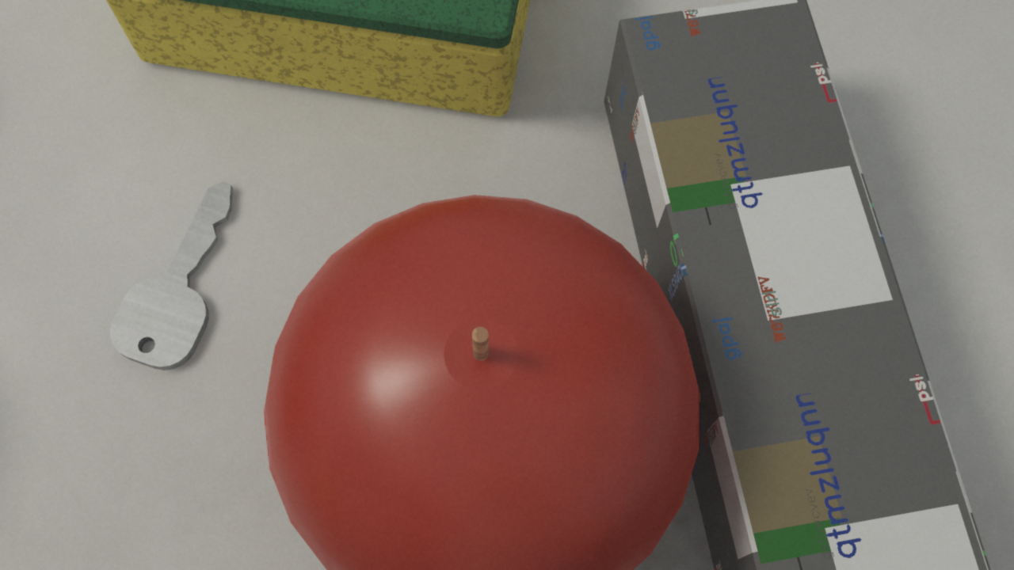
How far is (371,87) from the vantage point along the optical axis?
26.7cm

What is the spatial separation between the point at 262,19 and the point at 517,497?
13.7cm

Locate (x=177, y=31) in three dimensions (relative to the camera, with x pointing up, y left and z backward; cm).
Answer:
(6.2, 8.0, -25.7)

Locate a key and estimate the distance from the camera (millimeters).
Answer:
(172, 295), 251 millimeters

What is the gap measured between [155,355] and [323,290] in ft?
0.26

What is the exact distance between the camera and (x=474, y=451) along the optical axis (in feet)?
0.55

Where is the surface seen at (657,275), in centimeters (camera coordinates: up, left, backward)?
(0.2, -3.5, -24.2)

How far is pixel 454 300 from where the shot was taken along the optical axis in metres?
0.17

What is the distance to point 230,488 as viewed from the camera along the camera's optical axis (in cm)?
23.9

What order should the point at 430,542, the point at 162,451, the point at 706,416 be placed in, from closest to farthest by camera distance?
the point at 430,542 → the point at 706,416 → the point at 162,451

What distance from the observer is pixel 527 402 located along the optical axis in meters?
0.17

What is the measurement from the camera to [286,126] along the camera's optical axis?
0.27 meters

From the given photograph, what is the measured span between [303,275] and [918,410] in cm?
14.2

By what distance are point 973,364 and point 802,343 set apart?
6.5cm

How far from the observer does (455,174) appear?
10.50 inches

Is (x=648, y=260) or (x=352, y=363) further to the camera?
(x=648, y=260)

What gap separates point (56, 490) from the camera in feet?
0.78
